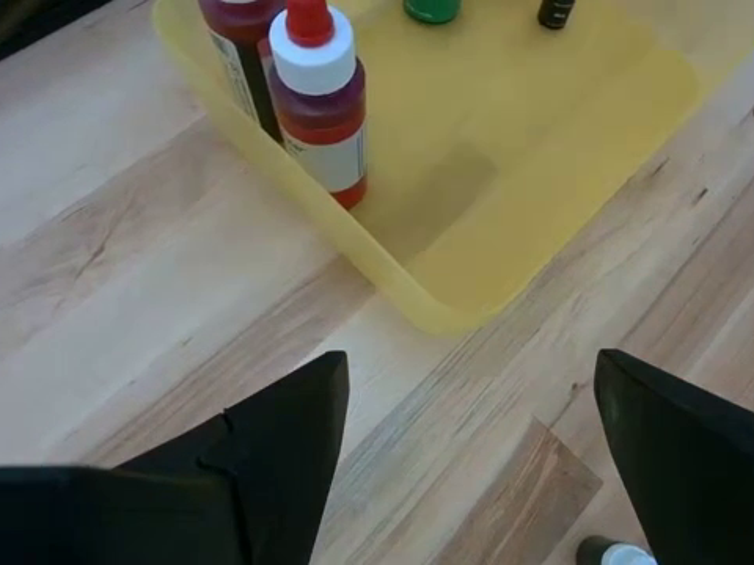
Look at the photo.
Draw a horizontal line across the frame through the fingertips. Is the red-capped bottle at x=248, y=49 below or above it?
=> Above.
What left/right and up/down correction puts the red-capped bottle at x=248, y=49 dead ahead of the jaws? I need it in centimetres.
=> left by 8.0 and up by 7.5
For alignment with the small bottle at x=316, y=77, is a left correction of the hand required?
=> Yes.
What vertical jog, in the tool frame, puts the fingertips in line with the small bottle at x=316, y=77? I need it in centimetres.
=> up by 6.3
